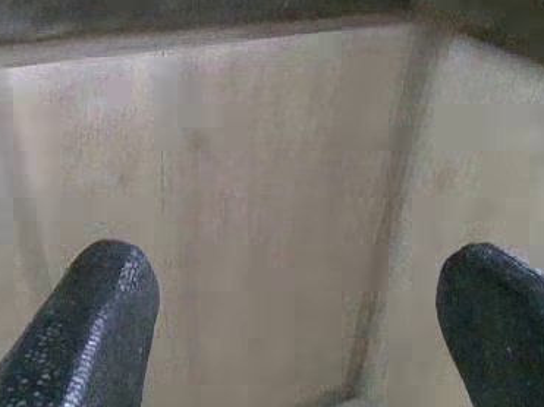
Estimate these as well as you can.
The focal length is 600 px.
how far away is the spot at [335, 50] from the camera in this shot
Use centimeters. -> 64.2
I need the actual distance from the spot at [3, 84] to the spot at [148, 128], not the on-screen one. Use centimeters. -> 13.9
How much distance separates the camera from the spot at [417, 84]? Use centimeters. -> 71.7
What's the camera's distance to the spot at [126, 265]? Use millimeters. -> 89
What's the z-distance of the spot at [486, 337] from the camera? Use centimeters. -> 8.9
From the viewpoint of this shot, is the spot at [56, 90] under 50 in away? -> yes
